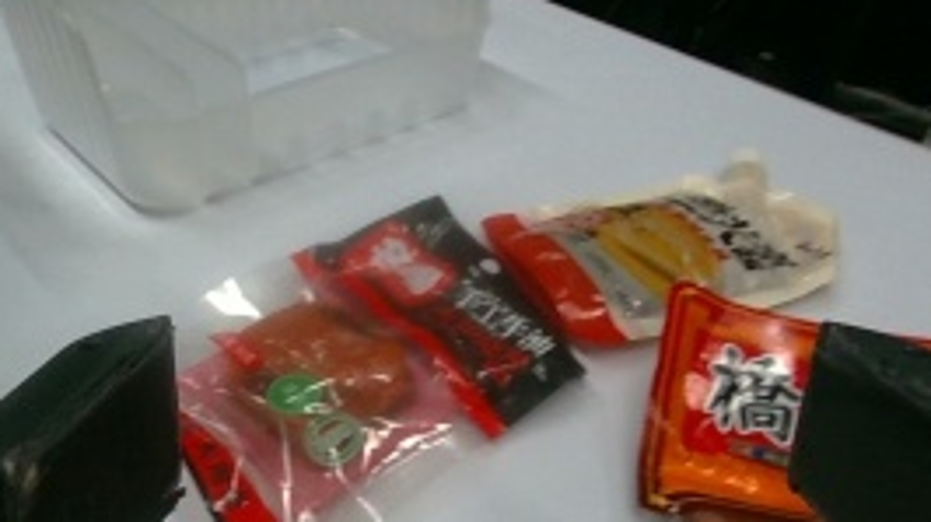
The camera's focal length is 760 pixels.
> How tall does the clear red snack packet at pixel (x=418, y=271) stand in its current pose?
2.1 cm.
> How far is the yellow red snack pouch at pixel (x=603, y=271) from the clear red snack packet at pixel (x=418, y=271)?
7.5 cm.
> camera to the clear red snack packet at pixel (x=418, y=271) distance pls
30.6 cm.
